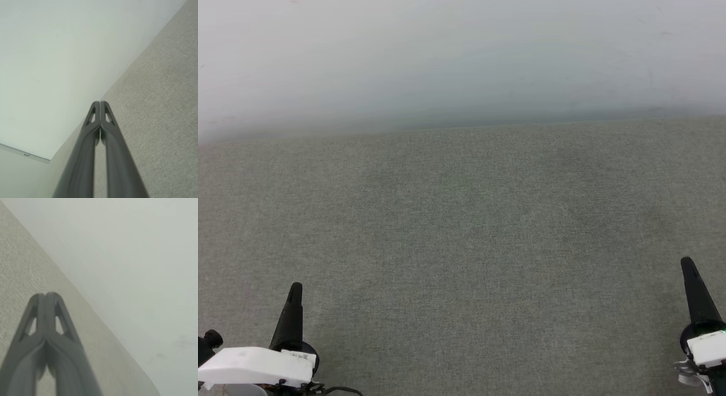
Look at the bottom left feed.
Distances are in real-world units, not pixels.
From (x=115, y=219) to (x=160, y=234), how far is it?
0.121 metres

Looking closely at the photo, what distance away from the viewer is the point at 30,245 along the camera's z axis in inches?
15.41

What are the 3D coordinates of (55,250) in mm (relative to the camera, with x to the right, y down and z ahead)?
(-110, -122, 653)

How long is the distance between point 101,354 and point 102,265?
319mm

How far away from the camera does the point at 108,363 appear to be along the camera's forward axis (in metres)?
0.438

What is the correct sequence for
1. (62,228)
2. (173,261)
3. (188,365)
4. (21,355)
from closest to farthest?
(21,355), (62,228), (173,261), (188,365)

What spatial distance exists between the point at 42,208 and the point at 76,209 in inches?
3.17

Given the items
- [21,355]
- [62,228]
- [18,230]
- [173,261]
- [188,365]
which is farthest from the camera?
[188,365]

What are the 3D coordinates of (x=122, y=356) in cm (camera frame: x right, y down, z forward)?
(4.4, 11.4, 51.9)

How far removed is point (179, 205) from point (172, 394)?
763mm

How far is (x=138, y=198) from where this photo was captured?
0.595 m

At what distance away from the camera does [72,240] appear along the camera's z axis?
641 millimetres

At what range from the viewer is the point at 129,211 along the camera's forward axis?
612 millimetres

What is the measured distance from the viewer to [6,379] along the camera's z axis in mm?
65

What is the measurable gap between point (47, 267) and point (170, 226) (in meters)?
0.370

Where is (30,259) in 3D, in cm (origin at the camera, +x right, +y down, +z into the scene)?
(-9.9, -5.5, 36.2)

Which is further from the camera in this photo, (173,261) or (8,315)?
(173,261)

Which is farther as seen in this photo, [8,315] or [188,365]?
[188,365]

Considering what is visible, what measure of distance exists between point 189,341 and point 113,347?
1.593ft

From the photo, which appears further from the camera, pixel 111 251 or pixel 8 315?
pixel 111 251

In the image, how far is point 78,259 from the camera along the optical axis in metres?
0.675

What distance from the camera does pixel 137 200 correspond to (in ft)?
1.957

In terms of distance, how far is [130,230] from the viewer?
641 mm
